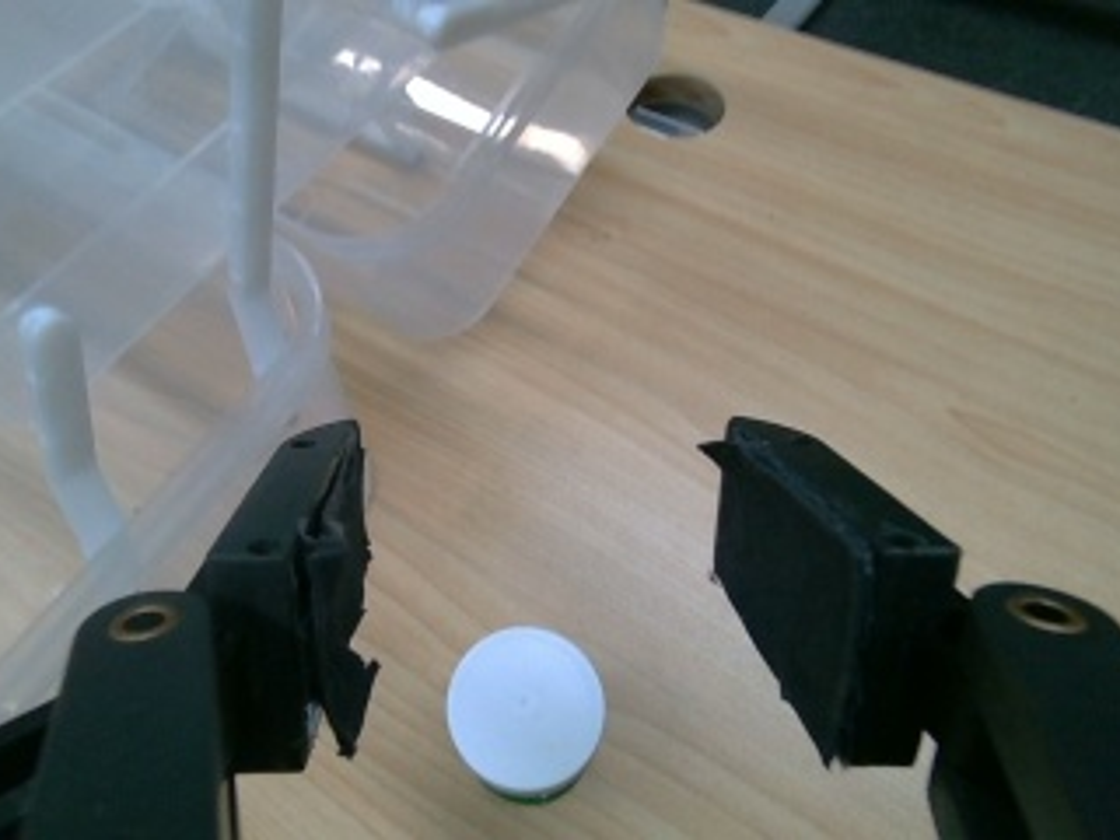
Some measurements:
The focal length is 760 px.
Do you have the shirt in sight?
No.
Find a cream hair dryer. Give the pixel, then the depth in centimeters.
This photo doesn't show any cream hair dryer.
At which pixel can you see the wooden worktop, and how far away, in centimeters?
(859, 264), 32.4 cm
